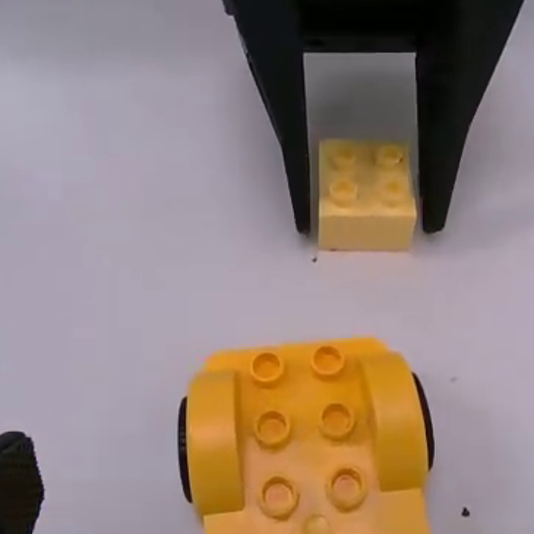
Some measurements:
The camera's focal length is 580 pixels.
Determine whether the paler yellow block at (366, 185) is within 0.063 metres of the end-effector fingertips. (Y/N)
N
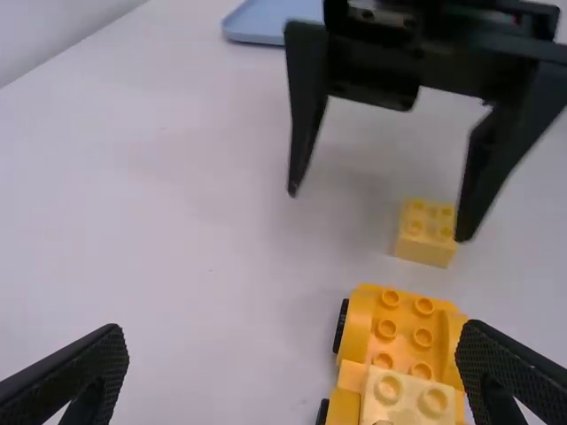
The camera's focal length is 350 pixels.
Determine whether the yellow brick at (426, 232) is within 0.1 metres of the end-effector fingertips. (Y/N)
N
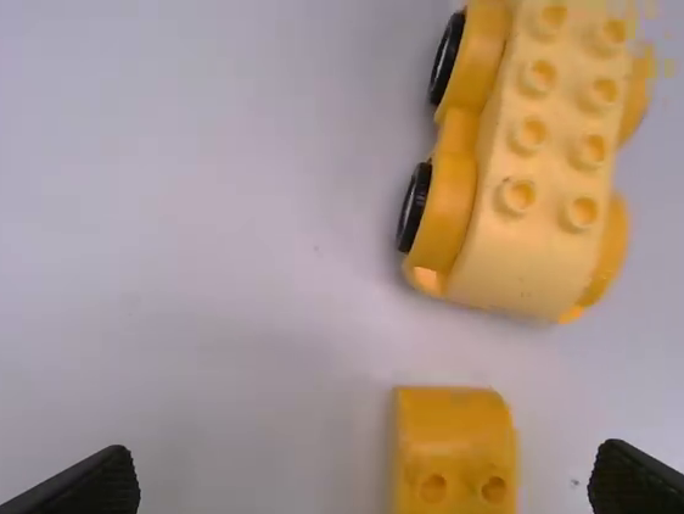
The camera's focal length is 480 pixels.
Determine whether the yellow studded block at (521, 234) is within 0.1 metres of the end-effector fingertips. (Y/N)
Y
